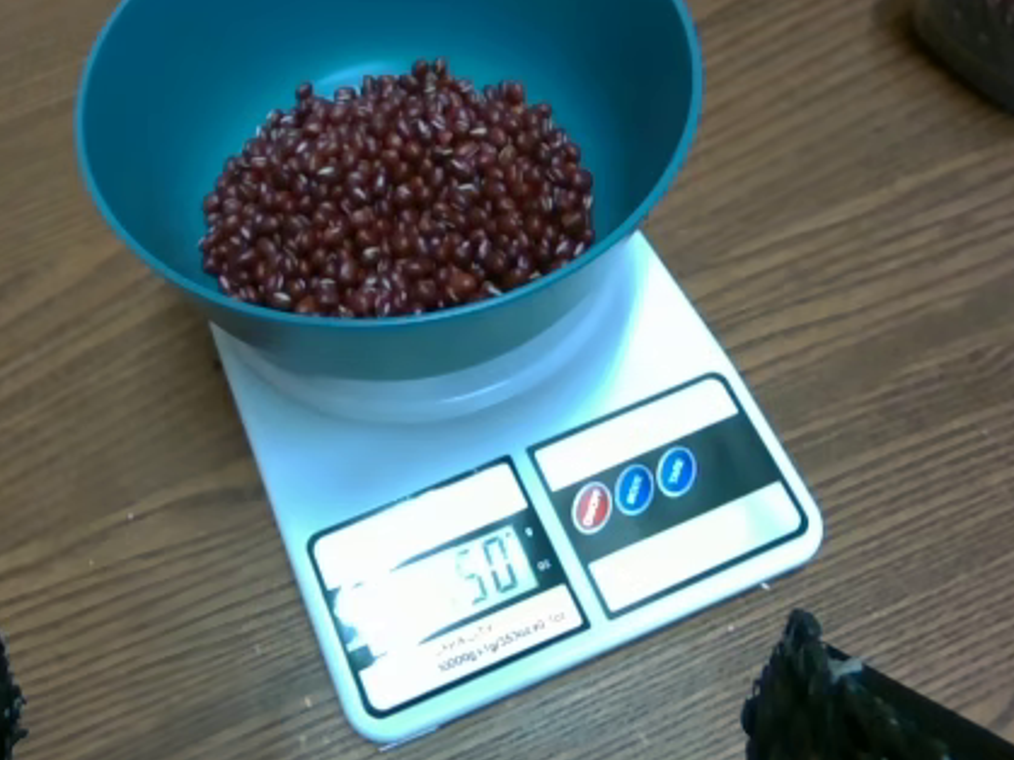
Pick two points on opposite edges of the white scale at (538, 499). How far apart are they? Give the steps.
Physical size: about 15.0 cm
Opposite edges: (287, 544), (738, 375)
Size in pixels = sqrt((738 - 287)^2 + (544 - 375)^2) = 482 px
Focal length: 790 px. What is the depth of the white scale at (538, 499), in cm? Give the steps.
Distance = focal length * physical size / size in pixels = 790 * 15.0 / 482 = 24.6 cm
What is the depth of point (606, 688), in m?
0.229
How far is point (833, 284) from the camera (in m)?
0.285
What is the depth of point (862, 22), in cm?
34.4
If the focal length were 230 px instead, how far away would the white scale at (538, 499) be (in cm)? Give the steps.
Distance = focal length * physical size / size in pixels = 230 * 15.0 / 482 = 7.2 cm
